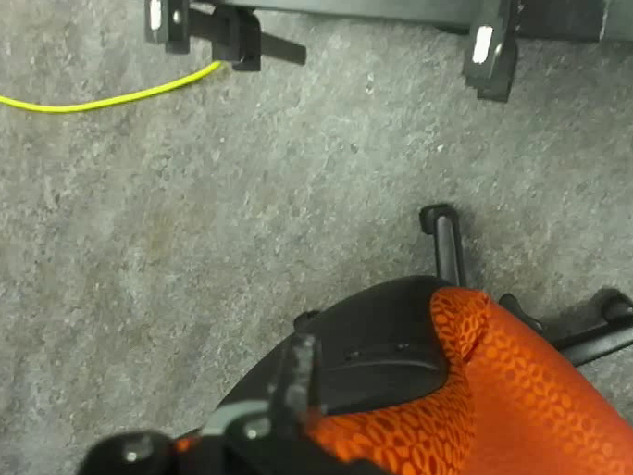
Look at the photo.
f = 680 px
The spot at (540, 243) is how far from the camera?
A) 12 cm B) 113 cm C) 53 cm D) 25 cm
B
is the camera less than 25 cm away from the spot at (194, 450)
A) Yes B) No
A
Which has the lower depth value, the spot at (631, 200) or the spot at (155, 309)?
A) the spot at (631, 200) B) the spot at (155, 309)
A
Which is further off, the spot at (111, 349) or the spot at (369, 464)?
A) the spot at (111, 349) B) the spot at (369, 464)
A
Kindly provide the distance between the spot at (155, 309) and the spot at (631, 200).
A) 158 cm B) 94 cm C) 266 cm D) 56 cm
B
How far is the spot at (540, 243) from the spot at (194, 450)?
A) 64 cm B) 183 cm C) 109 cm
C
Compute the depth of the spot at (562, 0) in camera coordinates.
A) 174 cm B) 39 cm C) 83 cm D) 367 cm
B
